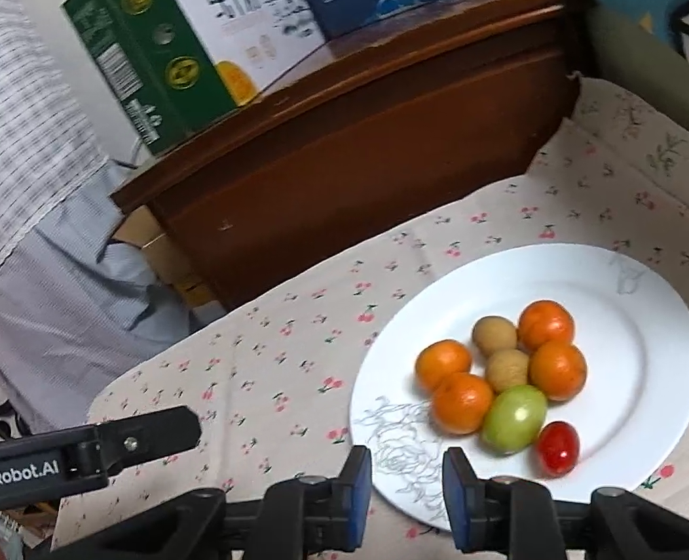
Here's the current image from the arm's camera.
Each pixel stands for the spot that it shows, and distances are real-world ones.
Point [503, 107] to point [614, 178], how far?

~12.9 cm

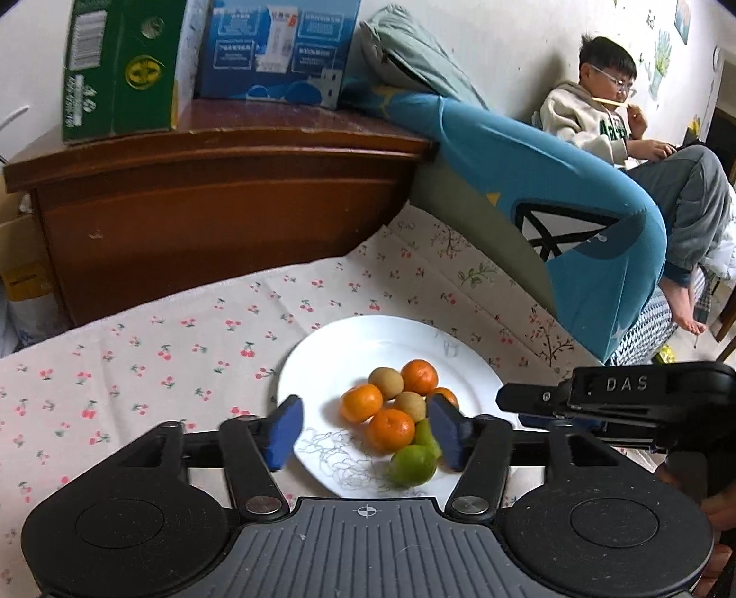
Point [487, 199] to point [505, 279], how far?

~9.3 cm

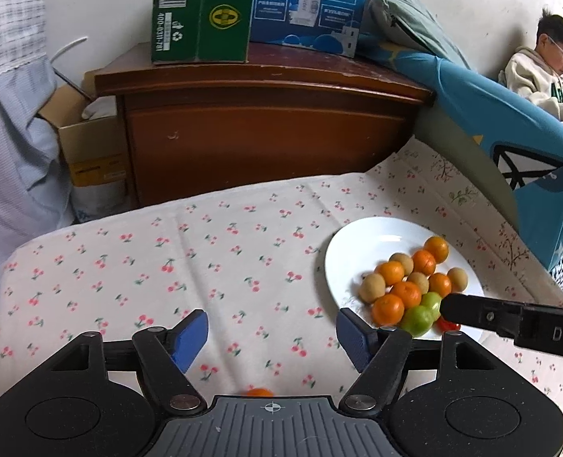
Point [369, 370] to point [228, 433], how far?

~4.2 cm

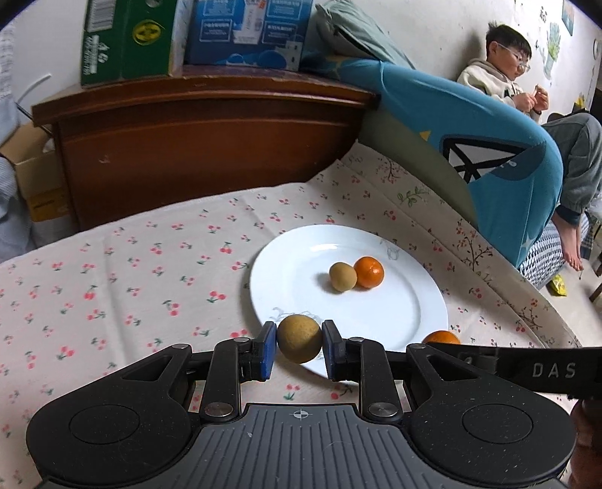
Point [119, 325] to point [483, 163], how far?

~40.6 cm

